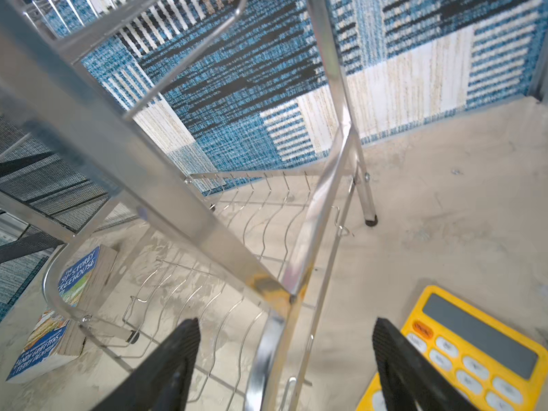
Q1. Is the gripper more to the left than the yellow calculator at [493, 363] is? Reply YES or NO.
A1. YES.

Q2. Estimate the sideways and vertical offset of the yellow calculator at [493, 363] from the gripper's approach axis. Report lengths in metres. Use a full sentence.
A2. The alignment correction needed for the yellow calculator at [493, 363] in the gripper frame is 0.161 metres right and 0.095 metres down.

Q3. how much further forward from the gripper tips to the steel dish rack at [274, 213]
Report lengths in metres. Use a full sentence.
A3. Ignoring sideways offset, the steel dish rack at [274, 213] is ahead of the fingertips along the gripper's axis by 0.286 metres.

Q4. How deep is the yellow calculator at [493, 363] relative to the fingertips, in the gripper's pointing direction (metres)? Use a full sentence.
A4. The gripper's remaining advance to be level with the yellow calculator at [493, 363] is 0.043 metres.

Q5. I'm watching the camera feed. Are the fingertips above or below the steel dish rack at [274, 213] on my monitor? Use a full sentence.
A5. The fingertips appear below the steel dish rack at [274, 213] in the camera image.

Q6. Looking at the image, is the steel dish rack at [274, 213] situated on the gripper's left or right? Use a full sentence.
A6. In the photo, the steel dish rack at [274, 213] is found to the left of the gripper.

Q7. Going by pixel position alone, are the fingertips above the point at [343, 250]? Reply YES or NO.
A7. NO.

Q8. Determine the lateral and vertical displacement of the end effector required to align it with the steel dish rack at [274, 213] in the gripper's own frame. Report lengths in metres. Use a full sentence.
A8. The alignment correction needed for the steel dish rack at [274, 213] in the tool frame is 0.016 metres left and 0.106 metres down.

